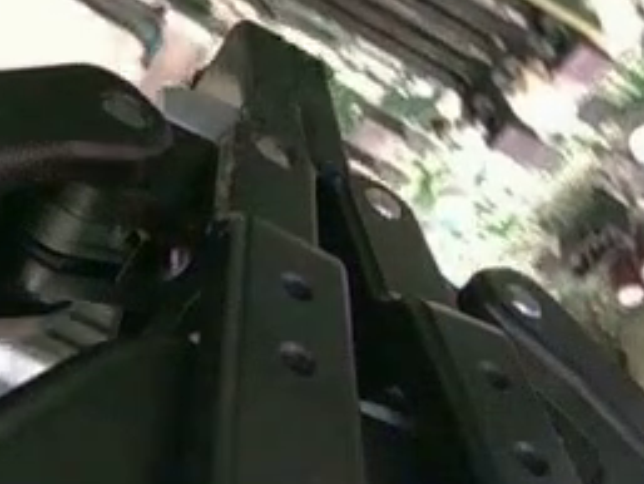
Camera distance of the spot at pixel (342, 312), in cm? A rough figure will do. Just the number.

9

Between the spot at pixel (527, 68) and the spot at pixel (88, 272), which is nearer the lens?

spot at pixel (88, 272)

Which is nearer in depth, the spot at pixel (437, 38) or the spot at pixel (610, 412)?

spot at pixel (610, 412)

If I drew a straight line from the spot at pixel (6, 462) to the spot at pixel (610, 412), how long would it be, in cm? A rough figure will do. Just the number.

7

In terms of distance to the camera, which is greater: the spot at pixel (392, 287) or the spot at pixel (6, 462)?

spot at pixel (392, 287)

